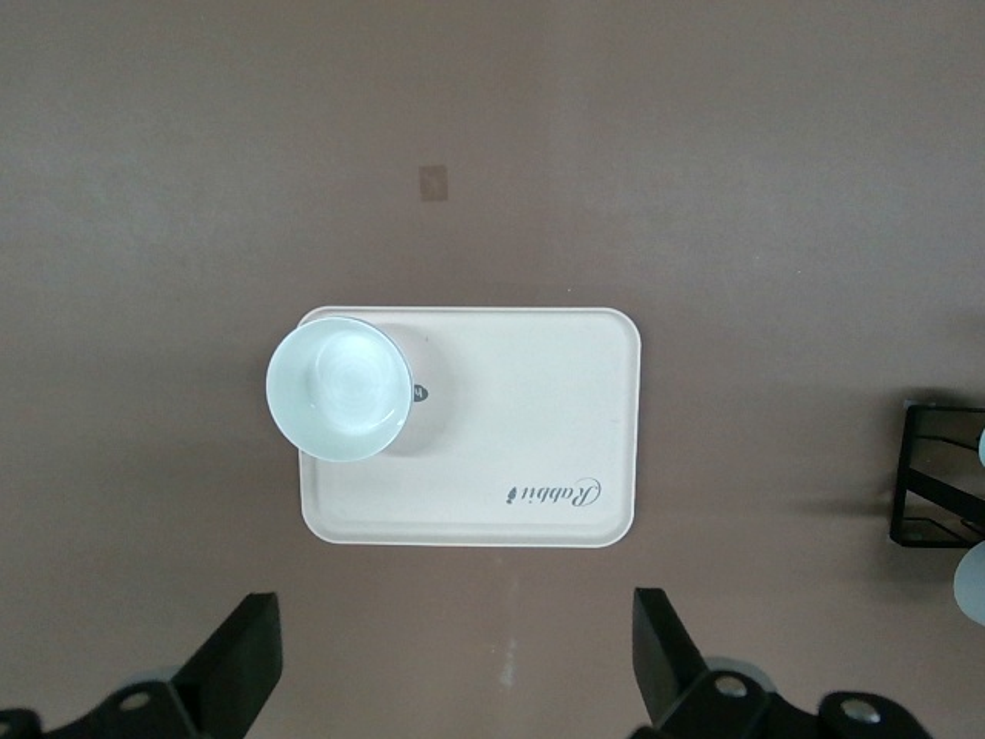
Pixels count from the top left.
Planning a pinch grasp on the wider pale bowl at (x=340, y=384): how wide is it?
119 millimetres
